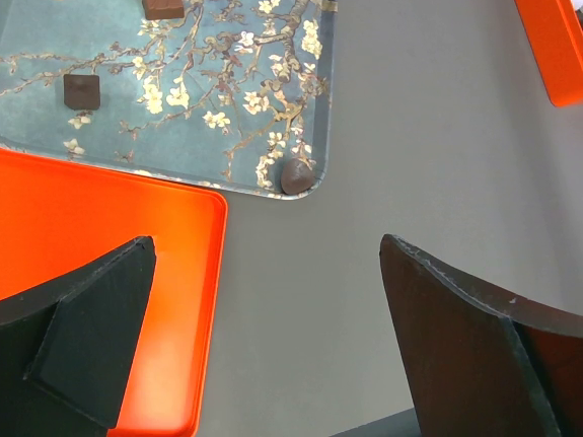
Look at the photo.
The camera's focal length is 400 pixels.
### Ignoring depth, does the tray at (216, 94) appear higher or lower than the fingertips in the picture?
higher

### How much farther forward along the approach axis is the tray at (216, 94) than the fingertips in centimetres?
23.0 centimetres

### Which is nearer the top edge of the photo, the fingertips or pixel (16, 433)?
the fingertips

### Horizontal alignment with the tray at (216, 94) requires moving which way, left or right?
left

